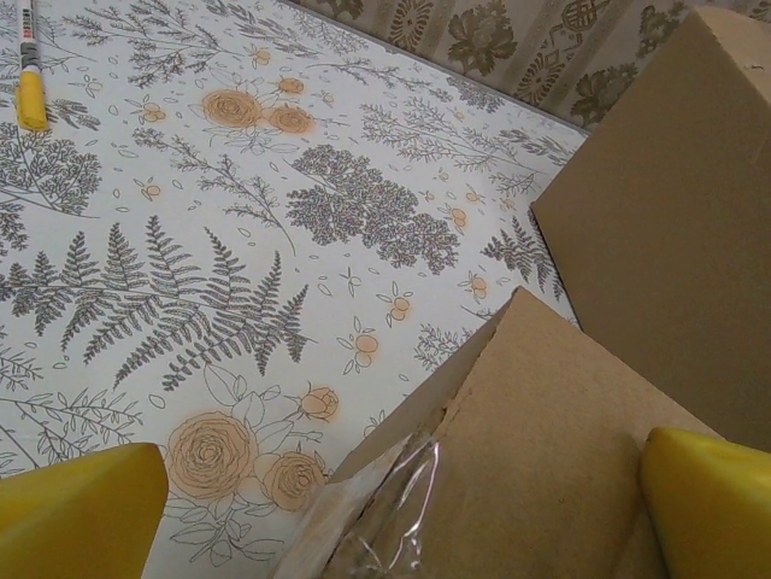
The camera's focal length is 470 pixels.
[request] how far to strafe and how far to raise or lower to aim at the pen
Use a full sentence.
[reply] You point straight at the pen after moving 207 mm to the left and 53 mm up.
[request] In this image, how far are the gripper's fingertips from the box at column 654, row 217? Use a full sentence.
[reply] From the fingertips, the distance to the box at column 654, row 217 comes to 246 mm.
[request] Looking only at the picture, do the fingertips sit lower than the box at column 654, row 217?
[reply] Yes.
